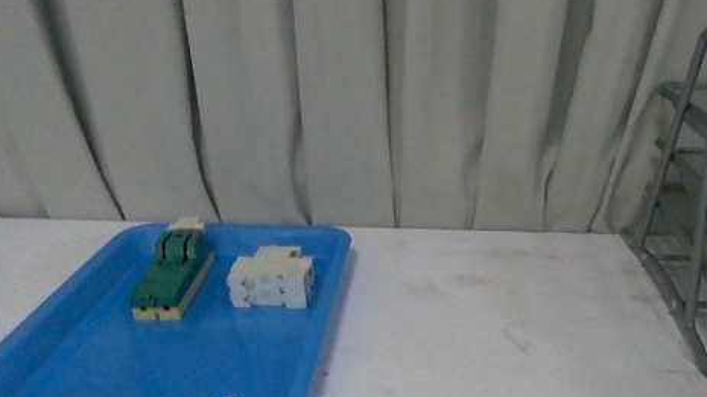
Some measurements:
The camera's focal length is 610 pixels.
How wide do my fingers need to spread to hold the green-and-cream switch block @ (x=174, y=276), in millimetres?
Probably around 54 mm.

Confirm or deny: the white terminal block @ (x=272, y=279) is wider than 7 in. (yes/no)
no

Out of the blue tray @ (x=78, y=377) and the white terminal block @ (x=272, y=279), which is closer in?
Going with the blue tray.

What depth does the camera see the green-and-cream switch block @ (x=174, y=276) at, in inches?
I'd estimate 23.8 in.

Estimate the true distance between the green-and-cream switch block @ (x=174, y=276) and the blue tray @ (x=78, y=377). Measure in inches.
I'd say 5.3 in.

